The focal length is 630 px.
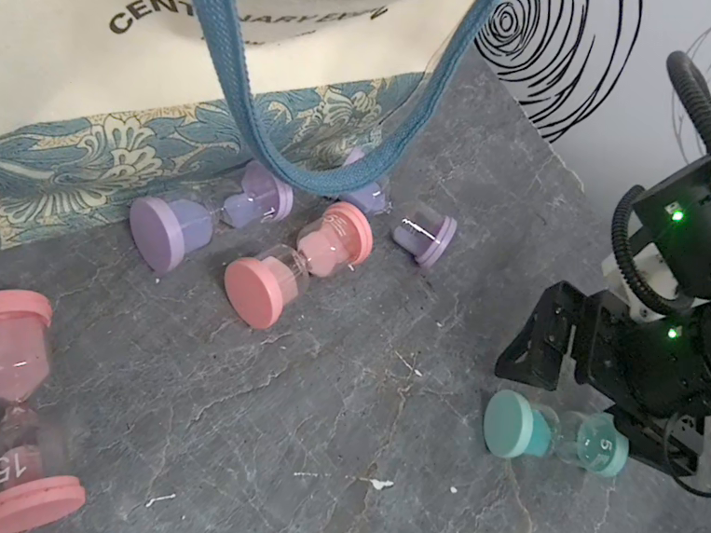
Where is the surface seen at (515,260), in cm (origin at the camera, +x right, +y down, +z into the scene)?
(14.5, -0.5, 56.7)

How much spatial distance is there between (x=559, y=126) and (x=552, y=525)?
18.08 inches

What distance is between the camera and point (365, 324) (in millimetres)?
449

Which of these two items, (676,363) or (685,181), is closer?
(685,181)

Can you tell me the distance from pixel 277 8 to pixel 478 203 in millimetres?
333

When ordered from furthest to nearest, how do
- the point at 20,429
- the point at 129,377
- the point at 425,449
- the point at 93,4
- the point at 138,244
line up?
1. the point at 425,449
2. the point at 138,244
3. the point at 129,377
4. the point at 20,429
5. the point at 93,4

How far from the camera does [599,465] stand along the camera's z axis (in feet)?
1.48

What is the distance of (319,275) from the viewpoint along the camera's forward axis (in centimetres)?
44.1

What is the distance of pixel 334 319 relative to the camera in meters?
0.44

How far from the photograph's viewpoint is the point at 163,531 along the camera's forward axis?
32.2 centimetres

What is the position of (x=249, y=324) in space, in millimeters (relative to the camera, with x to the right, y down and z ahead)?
(-68, 35, 400)

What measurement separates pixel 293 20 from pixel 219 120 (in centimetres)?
7.9

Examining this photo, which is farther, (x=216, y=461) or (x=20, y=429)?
(x=216, y=461)

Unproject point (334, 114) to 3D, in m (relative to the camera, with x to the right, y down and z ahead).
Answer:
(-0.015, -0.101, 0.440)

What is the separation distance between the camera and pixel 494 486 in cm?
43.4

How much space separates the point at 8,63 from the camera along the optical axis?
0.26 metres

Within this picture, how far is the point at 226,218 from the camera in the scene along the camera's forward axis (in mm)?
423

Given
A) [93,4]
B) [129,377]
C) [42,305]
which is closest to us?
[93,4]

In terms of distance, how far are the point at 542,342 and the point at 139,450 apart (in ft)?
0.83

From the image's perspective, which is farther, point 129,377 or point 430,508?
point 430,508

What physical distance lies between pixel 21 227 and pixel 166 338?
0.330 feet

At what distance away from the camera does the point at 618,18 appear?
0.67 meters

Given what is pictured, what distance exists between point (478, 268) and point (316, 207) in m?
0.15
